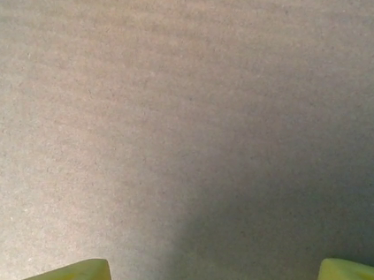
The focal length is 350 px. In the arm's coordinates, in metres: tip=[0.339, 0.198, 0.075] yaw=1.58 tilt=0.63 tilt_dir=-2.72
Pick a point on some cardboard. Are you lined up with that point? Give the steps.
Cardboard: at (208, 64)
Where the gripper would land, going straight down: (225, 266)
Offset right in the picture ≈ -0.003 m
Offset up in the picture ≈ 0.062 m
Picture right, in the arm's axes = (cos(yaw), sin(yaw)) = (cos(1.58), sin(1.58)) = (-0.009, 1.000)
Picture up, in the arm's axes = (-sin(yaw), cos(yaw)) = (-1.000, -0.009)
Move = offset right × picture right + offset up × picture up = -0.003 × (-0.009, 1.000) + 0.062 × (-1.000, -0.009) = (-0.062, -0.004) m
New position = tip + move = (0.339, 0.198) + (-0.062, -0.004) = (0.277, 0.194) m
Length of the move = √((-0.062)² + (-0.004)²) = 0.062 m
Lined up (within 0.02 m)? 0.062 ≥ 0.02, so no
